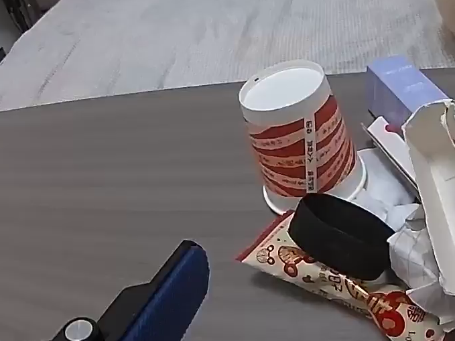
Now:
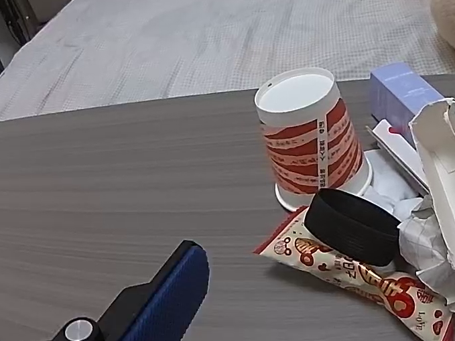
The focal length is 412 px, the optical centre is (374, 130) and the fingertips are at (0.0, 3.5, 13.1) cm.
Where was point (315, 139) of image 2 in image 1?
[302, 139]
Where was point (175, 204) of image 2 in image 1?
[171, 202]
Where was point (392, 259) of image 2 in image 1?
[382, 272]
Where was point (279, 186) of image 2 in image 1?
[266, 187]
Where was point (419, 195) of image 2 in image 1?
[415, 201]
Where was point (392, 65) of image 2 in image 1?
[392, 57]
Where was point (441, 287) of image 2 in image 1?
[433, 307]
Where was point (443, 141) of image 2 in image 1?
[439, 146]
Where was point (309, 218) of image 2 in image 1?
[293, 226]
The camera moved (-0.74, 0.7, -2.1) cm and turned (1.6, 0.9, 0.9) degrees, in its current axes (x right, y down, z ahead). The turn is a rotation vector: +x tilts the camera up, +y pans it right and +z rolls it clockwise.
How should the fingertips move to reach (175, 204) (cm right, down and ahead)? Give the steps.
Same point in image 1: (171, 202)
Lens distortion: too large to triangulate
Depth by eye ≈ 29.5 cm
Right of the camera ≈ -15.7 cm
Down from the camera ≈ 5.8 cm
From the fingertips = (right, down, depth) - fingertips = (-15.7, 5.8, 29.5) - (0.0, 3.5, 13.1) = (-15.7, 2.3, 16.4) cm
Would closing now pinch that exact spot? no
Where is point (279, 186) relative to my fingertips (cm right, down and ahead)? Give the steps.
Same point in image 1: (266, 187)
Lens distortion: small
Corrected for the turn = (266, 187) rotated by (-1.6, -0.9, -0.9) degrees = (260, 201)
Disparity in x = 260 - 279 = -19 px
Pixels from centre = 260 - 374 = -114 px
Depth = (focal length × move right - pixels from centre × move ahead) / disparity = (412 × (-0.74) - (-114) × (-2.1)) / (-19) = (-304.88 - 239.4) / (-19) = -544.28 / (-19) = 28.6 cm
Right of the camera ≈ -6.8 cm
Down from the camera ≈ 4.0 cm
From the fingertips = (right, down, depth) - fingertips = (-6.8, 4.0, 28.6) - (0.0, 3.5, 13.1) = (-6.8, 0.5, 15.5) cm
Would closing now pinch that exact spot? no
